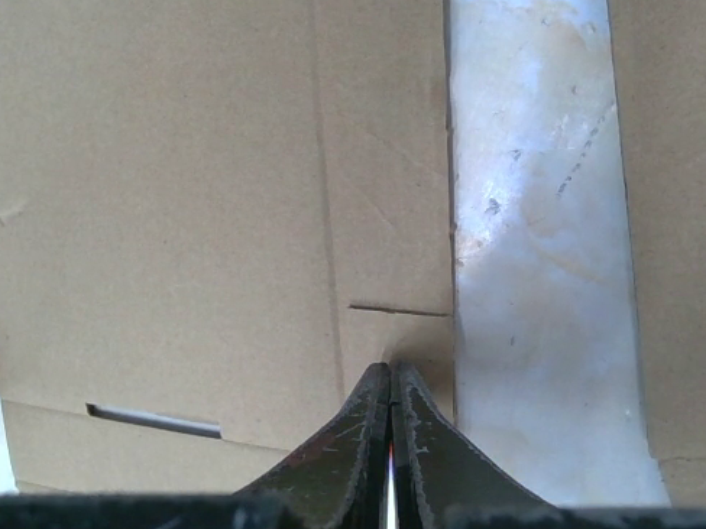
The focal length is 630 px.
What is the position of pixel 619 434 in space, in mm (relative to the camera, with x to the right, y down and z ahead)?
(59, 38, 133)

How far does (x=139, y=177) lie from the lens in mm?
169

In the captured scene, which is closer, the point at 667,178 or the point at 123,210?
the point at 667,178

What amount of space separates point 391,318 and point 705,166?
0.244 ft

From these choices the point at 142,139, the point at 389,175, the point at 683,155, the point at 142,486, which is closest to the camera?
the point at 683,155

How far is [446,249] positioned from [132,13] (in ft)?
0.31

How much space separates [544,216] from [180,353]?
107 mm

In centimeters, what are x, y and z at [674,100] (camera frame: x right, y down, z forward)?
(5.9, -3.0, 11.1)

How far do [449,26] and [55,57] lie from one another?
10.6cm

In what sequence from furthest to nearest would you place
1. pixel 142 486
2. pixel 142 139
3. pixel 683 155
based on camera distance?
1. pixel 142 486
2. pixel 142 139
3. pixel 683 155

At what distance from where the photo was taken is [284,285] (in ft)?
0.52

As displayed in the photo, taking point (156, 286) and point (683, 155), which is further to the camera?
point (156, 286)

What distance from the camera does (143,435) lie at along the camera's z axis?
0.19 metres

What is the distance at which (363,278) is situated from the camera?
149mm

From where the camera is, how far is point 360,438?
0.10 m

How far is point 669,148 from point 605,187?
0.045 ft

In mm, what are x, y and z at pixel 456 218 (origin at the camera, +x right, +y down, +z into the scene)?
(23, -10, 136)

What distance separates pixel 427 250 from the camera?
0.14 m

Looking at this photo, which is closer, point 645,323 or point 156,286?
point 645,323

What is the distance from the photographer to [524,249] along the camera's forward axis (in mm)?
132

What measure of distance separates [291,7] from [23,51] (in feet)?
0.27

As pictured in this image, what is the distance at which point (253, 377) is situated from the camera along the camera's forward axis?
17.0cm

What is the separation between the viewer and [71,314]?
0.19 m
